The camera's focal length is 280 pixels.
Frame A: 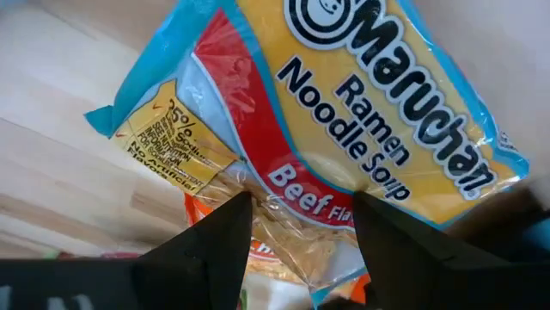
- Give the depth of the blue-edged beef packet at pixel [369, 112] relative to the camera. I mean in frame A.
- 8.8 cm.
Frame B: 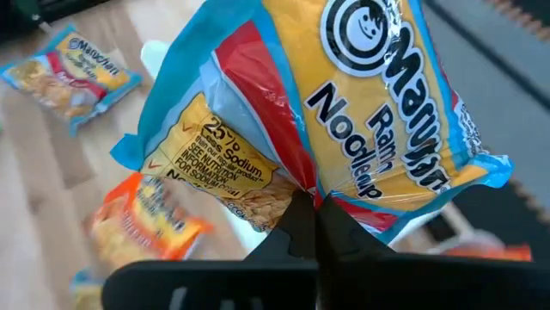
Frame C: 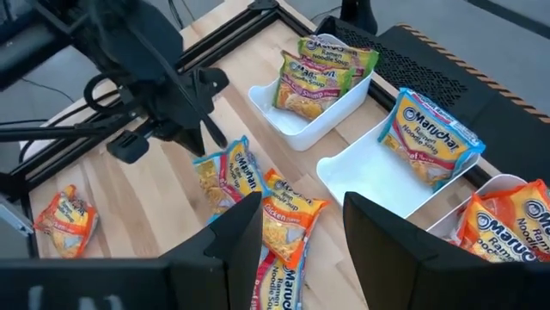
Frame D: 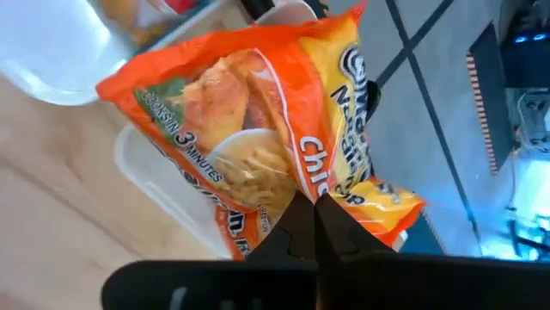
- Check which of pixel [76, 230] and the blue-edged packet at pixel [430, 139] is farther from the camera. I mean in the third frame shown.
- Pixel [76, 230].
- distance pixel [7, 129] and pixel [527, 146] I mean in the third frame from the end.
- 181.5 cm.
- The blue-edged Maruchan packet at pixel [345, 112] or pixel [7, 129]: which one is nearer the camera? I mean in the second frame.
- The blue-edged Maruchan packet at pixel [345, 112].
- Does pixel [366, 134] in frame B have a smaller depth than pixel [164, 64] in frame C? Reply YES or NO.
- YES.
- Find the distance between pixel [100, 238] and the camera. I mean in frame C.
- 54.5 cm.
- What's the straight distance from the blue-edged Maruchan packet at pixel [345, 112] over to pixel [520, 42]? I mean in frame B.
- 206.8 cm.
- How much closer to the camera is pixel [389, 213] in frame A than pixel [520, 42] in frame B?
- 146.2 cm.
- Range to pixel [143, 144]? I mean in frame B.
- 10.2 cm.
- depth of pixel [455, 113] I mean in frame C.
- 77.6 cm.
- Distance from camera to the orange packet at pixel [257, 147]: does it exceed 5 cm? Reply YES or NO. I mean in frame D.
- YES.
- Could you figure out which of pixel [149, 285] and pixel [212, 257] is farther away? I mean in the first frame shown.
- Pixel [212, 257].
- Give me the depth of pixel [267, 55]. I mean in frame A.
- 8.0 cm.
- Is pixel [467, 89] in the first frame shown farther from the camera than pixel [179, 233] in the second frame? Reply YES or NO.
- NO.
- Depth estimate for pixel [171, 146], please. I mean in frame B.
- 10.0 cm.
